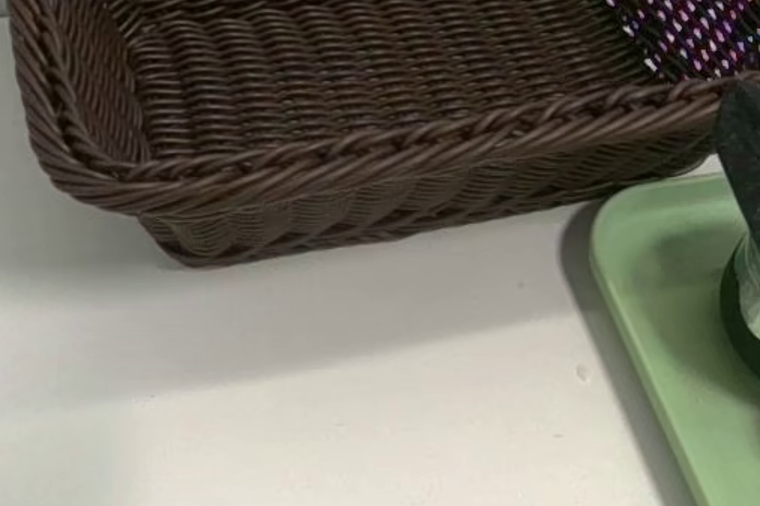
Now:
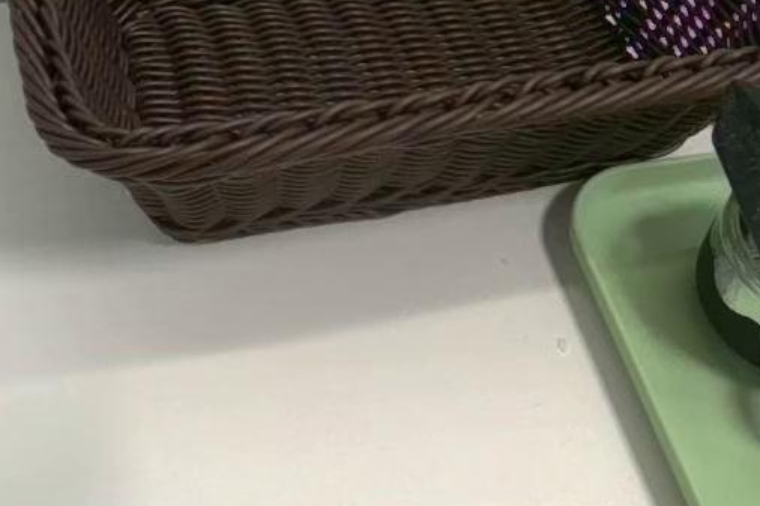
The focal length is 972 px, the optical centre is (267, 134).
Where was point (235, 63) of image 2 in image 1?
[243, 80]
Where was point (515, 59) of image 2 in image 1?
[531, 73]
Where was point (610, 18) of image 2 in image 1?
[628, 29]
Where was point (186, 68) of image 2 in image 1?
[194, 85]
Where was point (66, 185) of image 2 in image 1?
[70, 212]
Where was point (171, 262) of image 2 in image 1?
[180, 287]
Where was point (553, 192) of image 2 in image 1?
[571, 212]
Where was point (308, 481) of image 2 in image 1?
out of view
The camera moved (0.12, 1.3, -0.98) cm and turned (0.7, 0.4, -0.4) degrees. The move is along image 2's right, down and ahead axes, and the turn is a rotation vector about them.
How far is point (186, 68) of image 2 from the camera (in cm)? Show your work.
Same point in image 1: (194, 85)
Lens distortion: small
With the camera's turn undone = (194, 85) rotated by (-0.7, -0.4, 0.4) degrees = (188, 96)
Disparity in y = 96 - 68 = 28 px
Pixels from centre = 96 - 134 = -38 px
Depth = (focal length * move down - pixels from centre * move ahead) / disparity = (972 * 1.3 - (-38) * (-0.98)) / 28 = (1263.6 - 37.24) / 28 = 1226.36 / 28 = 43.8 cm
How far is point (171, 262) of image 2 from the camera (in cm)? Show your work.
Same point in image 1: (180, 287)
Lens distortion: small
With the camera's turn undone = (180, 287) rotated by (-0.7, -0.4, 0.4) degrees = (172, 299)
Disparity in y = 299 - 262 = 37 px
Pixels from centre = 299 - 134 = 165 px
Depth = (focal length * move down - pixels from centre * move ahead) / disparity = (972 * 1.3 - 165 * (-0.98)) / 37 = (1263.6 - (-161.7)) / 37 = 1425.3 / 37 = 38.5 cm
